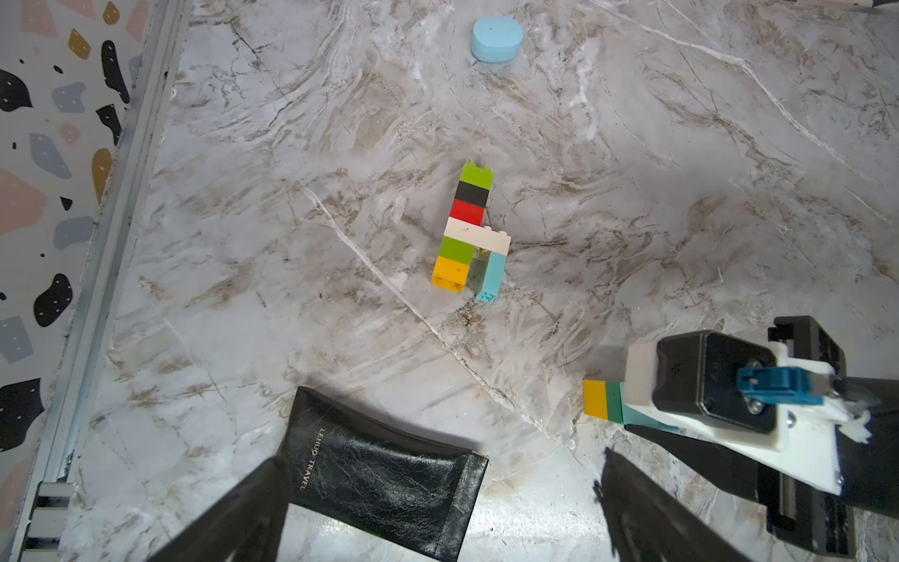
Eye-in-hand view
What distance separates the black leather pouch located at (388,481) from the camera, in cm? Approximately 26.9 centimetres
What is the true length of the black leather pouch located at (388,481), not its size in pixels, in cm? Approximately 17.2 centimetres
